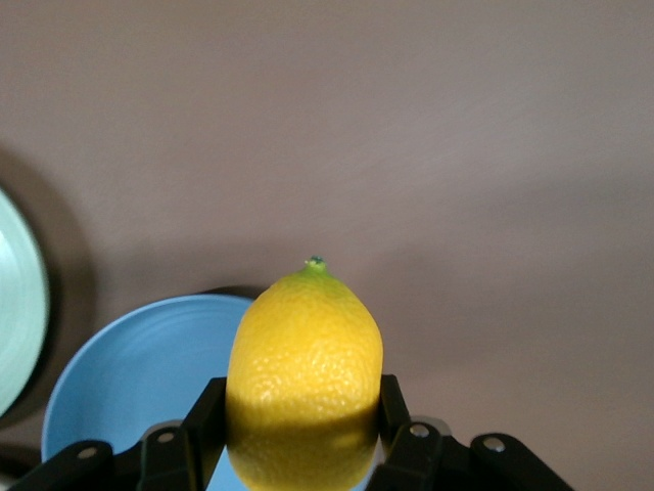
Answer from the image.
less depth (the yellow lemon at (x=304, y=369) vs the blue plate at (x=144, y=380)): The yellow lemon.
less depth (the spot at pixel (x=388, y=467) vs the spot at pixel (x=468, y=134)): The spot at pixel (x=388, y=467).
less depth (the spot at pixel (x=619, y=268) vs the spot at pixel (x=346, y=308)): The spot at pixel (x=346, y=308).
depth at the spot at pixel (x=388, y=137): 25.5cm.
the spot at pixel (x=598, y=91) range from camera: 26.0cm.
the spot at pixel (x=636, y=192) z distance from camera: 26.8cm.
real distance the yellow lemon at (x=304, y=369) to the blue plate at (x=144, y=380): 17.0cm.
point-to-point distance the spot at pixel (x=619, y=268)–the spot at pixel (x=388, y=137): 18.5cm.
